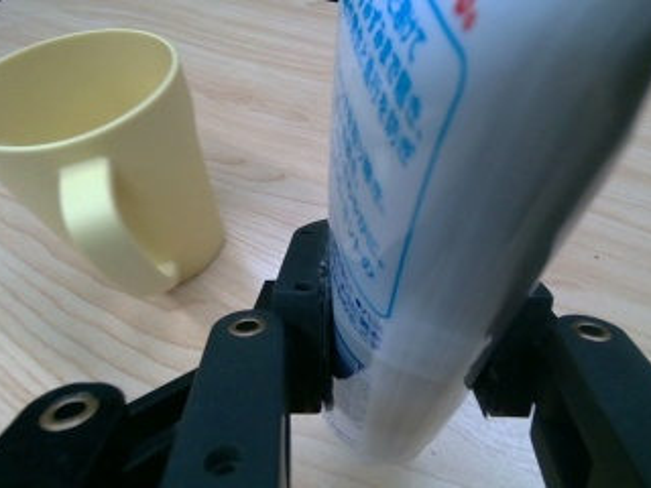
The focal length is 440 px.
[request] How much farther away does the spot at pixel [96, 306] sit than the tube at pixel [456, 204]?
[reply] Close to 18.9 cm.
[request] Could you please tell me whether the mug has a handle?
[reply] Yes, it does.
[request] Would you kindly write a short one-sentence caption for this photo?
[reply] A black gripper holds a white container with printed text beside a pale yellow mug on a table.
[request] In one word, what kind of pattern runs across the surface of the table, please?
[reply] Woodgrain
